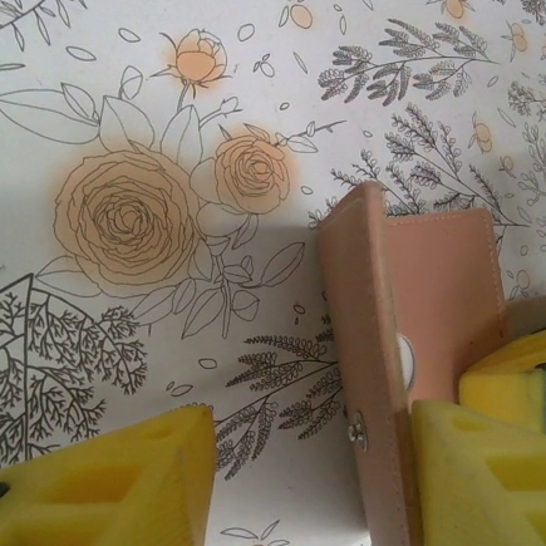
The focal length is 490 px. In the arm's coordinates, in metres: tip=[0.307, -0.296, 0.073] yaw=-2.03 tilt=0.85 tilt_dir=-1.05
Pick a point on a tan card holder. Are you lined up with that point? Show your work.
Tan card holder: pixel (416, 278)
Where the gripper would land, going straight down: (208, 404)
Error right in the picture ≈ 0.076 m
Error up in the picture ≈ 0.041 m
Picture right, in the arm's axes = (cos(yaw), sin(yaw)) = (cos(-2.03), sin(-2.03)) = (-0.443, -0.896)
Picture up, in the arm's axes = (-sin(yaw), cos(yaw)) = (0.896, -0.443)
Move = error right × picture right + error up × picture up = 0.076 × (-0.443, -0.896) + 0.041 × (0.896, -0.443) = (0.003, -0.086) m
New position = tip + move = (0.307, -0.296) + (0.003, -0.086) = (0.310, -0.382) m
Distance to move = √(0.003² + (-0.086)²) = 0.086 m
Lined up (within 0.02 m)? 0.086 ≥ 0.02, so no
